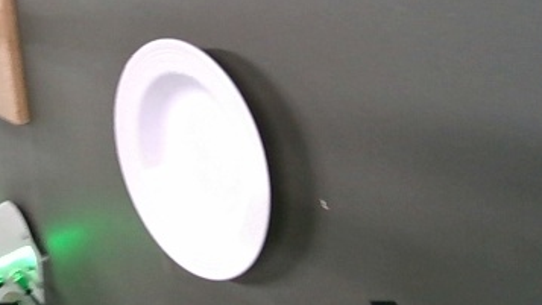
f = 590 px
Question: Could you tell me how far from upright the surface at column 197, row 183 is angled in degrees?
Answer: 83

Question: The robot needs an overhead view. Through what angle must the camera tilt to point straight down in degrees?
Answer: 48

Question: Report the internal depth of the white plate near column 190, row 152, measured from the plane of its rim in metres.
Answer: 0.02

